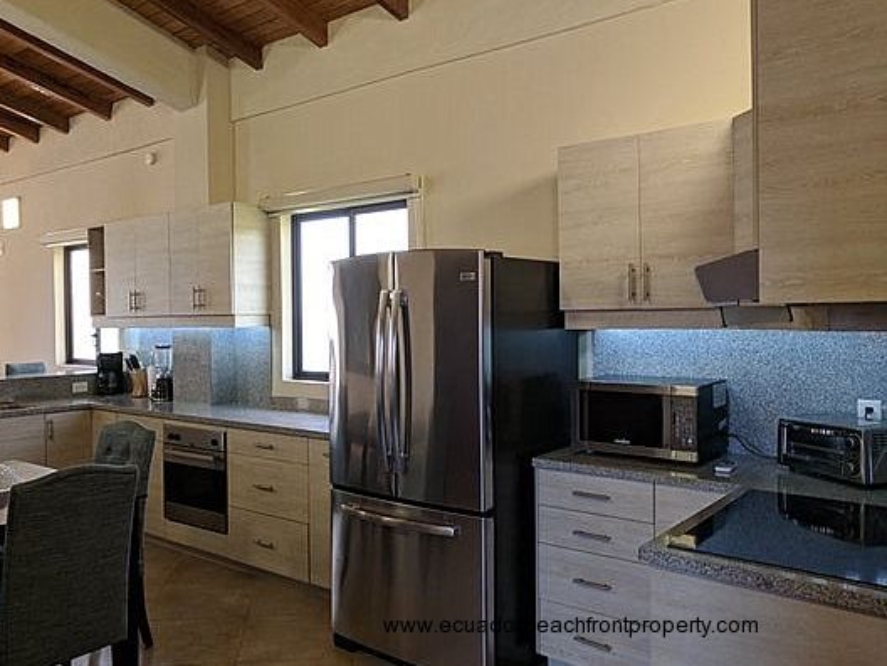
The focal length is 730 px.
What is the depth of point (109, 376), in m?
5.74
